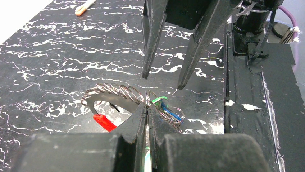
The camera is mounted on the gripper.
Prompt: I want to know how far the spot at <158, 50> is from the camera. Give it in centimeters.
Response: 39.4 centimeters

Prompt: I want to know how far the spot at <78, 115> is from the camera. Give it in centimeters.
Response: 31.2 centimeters

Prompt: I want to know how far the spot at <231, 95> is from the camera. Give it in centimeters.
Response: 29.5 centimeters

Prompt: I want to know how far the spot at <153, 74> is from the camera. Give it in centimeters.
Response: 34.8 centimeters

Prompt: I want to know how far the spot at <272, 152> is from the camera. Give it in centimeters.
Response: 23.0 centimeters

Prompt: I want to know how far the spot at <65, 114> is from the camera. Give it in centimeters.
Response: 31.8 centimeters

